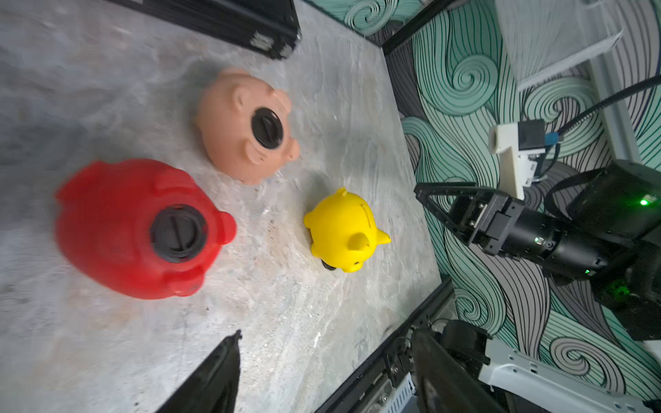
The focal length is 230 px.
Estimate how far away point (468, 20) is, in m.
0.64
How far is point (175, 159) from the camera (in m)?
0.28
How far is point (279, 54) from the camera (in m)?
0.39
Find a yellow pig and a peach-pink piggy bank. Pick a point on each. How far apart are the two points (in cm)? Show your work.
Yellow pig: pixel (347, 235), depth ≈ 34.3 cm
Peach-pink piggy bank: pixel (251, 145), depth ≈ 25.2 cm
Offset in the image plane ≈ 15.2 cm
Depth offset = 34.3 - 25.2 = 9.1 cm
Straight-line distance = sqrt(offset in the image plane^2 + depth offset^2) = sqrt(15.2^2 + 9.1^2) = 17.7 cm
